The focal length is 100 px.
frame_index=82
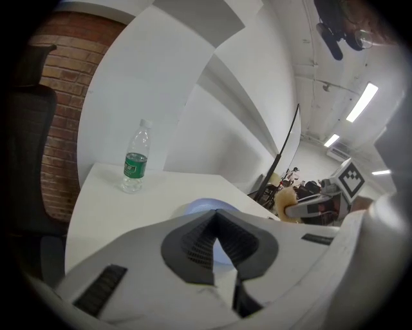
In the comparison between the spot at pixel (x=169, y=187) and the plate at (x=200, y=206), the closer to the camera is the plate at (x=200, y=206).
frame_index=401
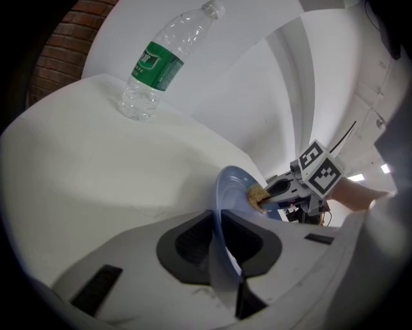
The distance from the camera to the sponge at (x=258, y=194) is 0.21 m.
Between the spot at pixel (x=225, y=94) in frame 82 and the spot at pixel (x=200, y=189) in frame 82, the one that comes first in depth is the spot at pixel (x=200, y=189) in frame 82.
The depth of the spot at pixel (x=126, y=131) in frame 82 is 0.32 m.
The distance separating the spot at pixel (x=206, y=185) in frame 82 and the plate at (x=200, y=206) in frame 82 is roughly 0.21 m.
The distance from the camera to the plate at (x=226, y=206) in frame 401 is 0.16 m.
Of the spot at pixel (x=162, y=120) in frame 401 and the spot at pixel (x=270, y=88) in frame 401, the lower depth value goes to the spot at pixel (x=162, y=120) in frame 401.
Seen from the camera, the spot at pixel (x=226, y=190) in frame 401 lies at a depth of 0.17 m.
